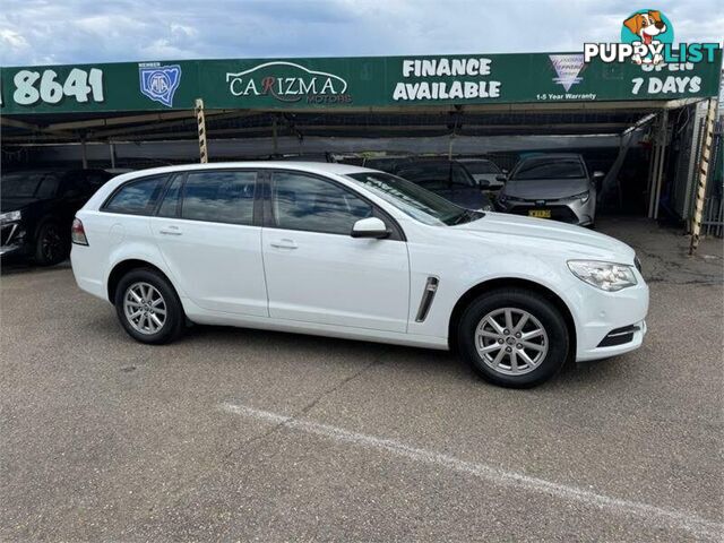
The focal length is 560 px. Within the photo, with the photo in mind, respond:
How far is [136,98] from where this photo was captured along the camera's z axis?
850 centimetres

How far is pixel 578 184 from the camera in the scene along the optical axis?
9930 millimetres

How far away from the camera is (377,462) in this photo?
3113mm

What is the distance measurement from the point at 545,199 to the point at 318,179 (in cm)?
597

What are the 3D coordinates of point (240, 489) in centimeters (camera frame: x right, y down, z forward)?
(-63, 112, 289)

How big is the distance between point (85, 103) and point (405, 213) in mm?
6683

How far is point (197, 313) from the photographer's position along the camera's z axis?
16.1 ft

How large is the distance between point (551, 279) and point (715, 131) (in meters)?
8.68

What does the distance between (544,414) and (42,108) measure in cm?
873

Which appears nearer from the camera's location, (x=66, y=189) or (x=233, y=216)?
(x=233, y=216)

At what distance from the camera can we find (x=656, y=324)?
548cm

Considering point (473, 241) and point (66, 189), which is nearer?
point (473, 241)

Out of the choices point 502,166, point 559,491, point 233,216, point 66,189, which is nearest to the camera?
point 559,491

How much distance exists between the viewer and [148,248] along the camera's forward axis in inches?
194

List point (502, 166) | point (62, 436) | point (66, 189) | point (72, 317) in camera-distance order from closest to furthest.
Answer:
point (62, 436), point (72, 317), point (66, 189), point (502, 166)

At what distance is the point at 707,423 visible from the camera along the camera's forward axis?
346cm

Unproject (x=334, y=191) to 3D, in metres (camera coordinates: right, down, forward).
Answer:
(-0.22, -0.63, 4.45)

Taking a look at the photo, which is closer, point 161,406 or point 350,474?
point 350,474

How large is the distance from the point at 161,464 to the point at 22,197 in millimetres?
8022

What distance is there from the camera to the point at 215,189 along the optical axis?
485 centimetres

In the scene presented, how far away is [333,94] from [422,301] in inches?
203

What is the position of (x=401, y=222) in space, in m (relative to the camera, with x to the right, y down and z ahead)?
(0.29, -0.37, 4.17)

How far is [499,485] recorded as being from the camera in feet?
9.43
